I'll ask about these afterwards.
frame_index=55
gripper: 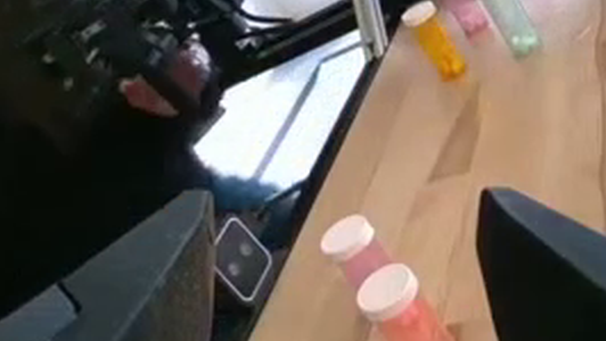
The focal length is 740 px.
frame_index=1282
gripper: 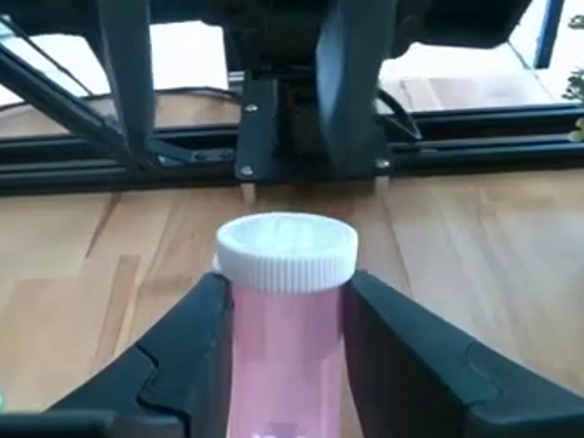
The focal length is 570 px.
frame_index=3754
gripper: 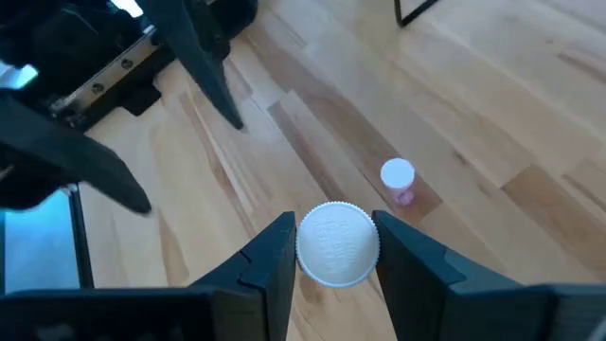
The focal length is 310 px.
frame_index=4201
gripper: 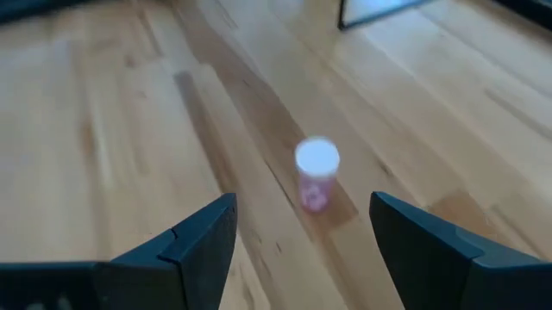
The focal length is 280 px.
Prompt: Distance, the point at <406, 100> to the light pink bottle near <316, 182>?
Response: 16.0 cm

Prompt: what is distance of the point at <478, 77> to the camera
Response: 28.5 cm

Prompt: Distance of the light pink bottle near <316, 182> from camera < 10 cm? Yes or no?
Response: No

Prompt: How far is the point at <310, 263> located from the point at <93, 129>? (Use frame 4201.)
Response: 24.1 cm

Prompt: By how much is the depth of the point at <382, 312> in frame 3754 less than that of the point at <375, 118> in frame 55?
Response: 34.8 cm

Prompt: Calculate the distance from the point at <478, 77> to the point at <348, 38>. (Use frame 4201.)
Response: 14.4 cm

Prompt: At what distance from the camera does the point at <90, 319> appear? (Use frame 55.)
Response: 6.9 cm

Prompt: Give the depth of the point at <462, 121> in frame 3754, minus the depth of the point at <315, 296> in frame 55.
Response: -14.7 cm

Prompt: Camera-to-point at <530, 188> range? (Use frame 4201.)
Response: 21.7 cm

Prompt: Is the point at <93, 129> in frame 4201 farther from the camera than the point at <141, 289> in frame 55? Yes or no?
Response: Yes

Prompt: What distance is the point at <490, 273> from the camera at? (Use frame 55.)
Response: 10.3 cm

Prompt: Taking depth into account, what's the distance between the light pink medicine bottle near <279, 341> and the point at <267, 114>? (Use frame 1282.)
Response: 43.5 cm

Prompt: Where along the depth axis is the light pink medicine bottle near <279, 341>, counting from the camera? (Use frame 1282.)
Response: 10.1 cm

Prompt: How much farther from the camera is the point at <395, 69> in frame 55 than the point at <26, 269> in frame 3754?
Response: 22.7 cm

